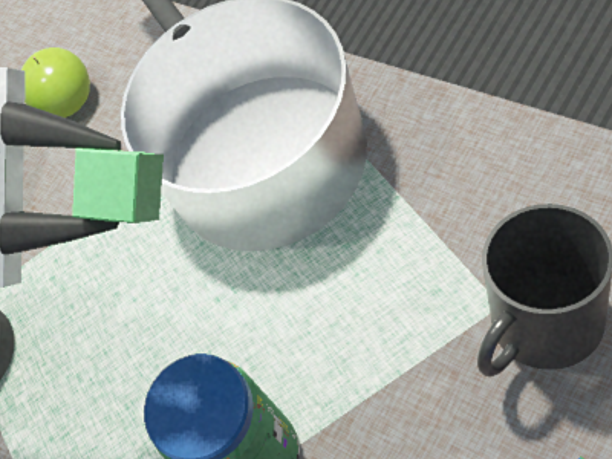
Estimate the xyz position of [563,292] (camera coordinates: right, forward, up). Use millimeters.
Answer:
(198, 726, -50)

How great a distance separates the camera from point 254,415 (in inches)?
24.03

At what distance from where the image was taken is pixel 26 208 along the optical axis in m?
0.90

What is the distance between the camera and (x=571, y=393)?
693mm

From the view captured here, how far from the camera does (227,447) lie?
1.929 feet

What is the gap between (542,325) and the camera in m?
0.63

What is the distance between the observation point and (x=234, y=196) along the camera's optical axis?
28.34 inches

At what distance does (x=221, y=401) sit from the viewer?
602mm

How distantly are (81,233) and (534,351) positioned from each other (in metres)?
0.35

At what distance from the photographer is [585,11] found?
185.7 centimetres

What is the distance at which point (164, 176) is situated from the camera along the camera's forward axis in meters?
0.84

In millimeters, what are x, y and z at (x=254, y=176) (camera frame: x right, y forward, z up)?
(-49, 846, 50)

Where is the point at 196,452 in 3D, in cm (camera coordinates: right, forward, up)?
(-7.3, 58.9, -15.0)
